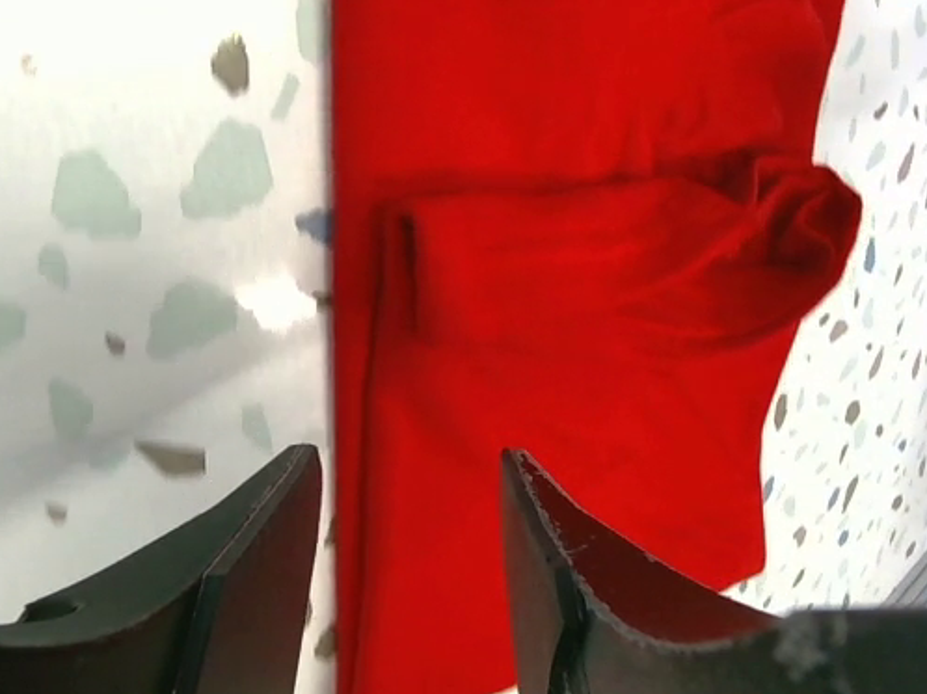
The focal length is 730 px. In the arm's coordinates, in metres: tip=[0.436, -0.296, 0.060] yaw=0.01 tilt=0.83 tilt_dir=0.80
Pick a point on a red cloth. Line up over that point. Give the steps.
Red cloth: pixel (594, 231)
Going straight down, the gripper lands at: (299, 394)
Gap right in the image ≈ 0.080 m
Gap up in the image ≈ 0.038 m
Image right, in the arm's axes = (cos(yaw), sin(yaw)) = (cos(0.01), sin(0.01)) = (1.000, 0.010)
Image up, in the arm's axes = (-sin(yaw), cos(yaw)) = (-0.010, 1.000)
Move = gap right · image right + gap up · image up = 0.080 · (1.000, 0.010) + 0.038 · (-0.010, 1.000) = (0.080, 0.039) m
New position = tip + move = (0.436, -0.296) + (0.080, 0.039) = (0.516, -0.257) m
Length of the move = √(0.080² + 0.039²) = 0.089 m
Lined up already (within 0.02 m)? 0.089 ≥ 0.02, so no
